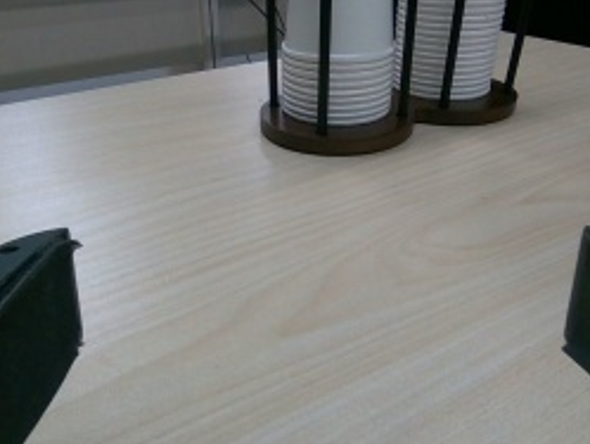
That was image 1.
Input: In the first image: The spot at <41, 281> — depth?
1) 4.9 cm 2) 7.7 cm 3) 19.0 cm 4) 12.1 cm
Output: 2
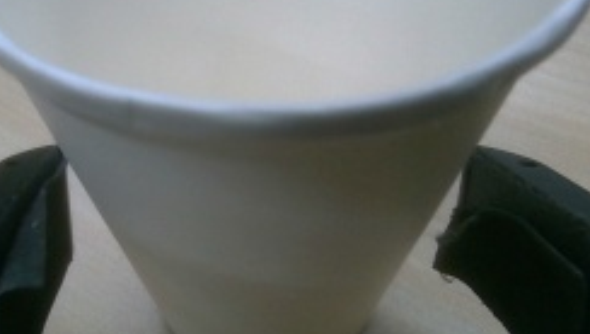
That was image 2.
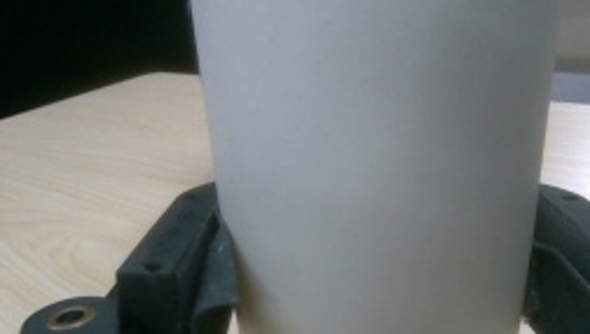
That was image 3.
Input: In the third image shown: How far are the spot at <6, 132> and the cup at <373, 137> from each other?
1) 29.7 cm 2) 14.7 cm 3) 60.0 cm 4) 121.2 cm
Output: 3
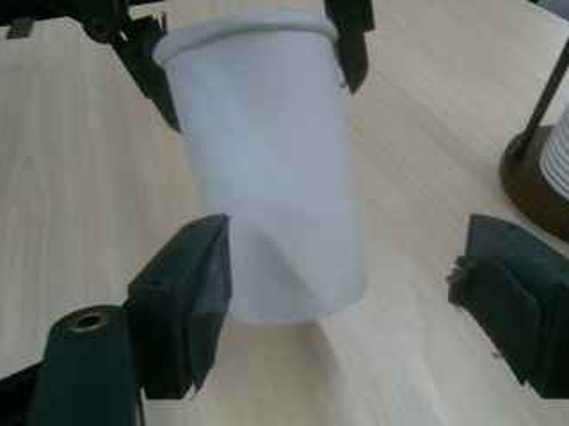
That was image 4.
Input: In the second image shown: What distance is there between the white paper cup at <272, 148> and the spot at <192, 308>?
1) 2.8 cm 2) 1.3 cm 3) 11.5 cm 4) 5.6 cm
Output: 4
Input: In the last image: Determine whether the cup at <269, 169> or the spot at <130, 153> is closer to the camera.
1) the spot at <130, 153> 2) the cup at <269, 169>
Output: 2
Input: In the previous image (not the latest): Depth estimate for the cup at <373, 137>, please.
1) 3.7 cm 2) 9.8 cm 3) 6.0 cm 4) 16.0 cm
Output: 3
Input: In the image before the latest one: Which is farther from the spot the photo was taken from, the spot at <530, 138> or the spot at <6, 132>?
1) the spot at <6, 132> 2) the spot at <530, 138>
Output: 1
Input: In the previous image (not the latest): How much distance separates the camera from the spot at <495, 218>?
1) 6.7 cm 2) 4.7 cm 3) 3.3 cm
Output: 1
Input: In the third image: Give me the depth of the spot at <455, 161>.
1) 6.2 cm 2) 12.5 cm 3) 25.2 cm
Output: 1
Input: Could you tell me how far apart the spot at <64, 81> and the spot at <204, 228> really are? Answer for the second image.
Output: 2.9 cm
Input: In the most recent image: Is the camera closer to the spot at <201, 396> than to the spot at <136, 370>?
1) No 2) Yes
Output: 1
